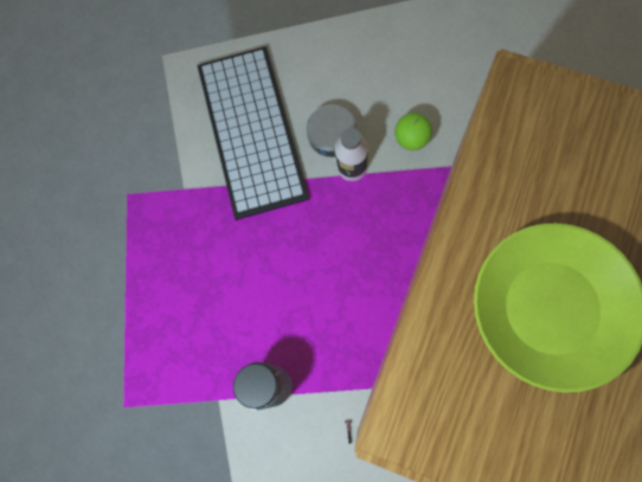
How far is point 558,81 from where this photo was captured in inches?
25.94

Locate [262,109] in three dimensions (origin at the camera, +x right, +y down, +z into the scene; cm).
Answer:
(-10.2, -22.9, 98.7)

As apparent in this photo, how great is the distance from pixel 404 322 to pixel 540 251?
166mm

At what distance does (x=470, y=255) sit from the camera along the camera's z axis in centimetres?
61.4

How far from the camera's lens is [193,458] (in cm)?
153.0

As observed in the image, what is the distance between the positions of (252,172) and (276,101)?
5.43 inches

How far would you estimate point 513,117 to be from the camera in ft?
2.136

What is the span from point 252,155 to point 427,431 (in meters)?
0.567

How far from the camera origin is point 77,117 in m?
1.823

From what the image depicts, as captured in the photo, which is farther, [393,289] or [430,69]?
[430,69]

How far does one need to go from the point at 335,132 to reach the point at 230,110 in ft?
0.632

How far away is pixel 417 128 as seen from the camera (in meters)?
0.912

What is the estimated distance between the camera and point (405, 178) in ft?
3.118

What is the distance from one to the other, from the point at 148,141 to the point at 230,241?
3.202ft

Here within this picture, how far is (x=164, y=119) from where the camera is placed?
1.800m

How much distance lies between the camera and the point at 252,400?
731 mm

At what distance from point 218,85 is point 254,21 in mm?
975

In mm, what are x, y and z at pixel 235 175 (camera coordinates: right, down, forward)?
(-145, -110, 956)

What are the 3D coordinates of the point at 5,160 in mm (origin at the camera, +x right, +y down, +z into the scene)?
(-994, -253, 1802)
